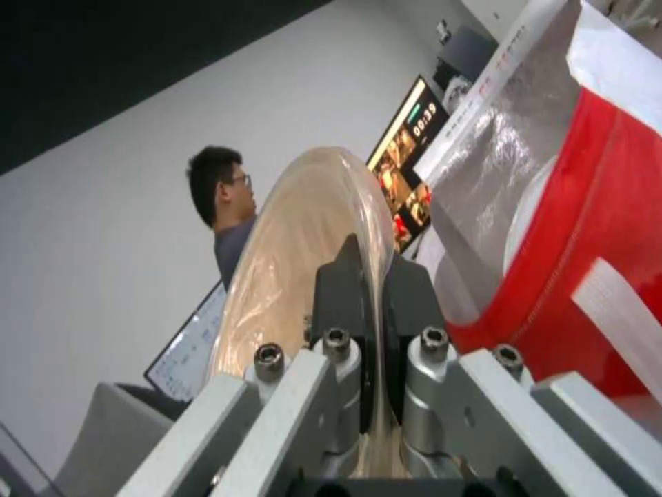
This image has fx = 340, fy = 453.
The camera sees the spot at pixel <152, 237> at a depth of 8.7 feet.
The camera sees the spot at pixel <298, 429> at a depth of 0.2 feet.
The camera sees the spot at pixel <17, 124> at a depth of 7.6 feet.
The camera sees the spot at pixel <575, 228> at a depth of 0.6 feet.
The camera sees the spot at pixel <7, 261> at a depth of 7.4 feet.
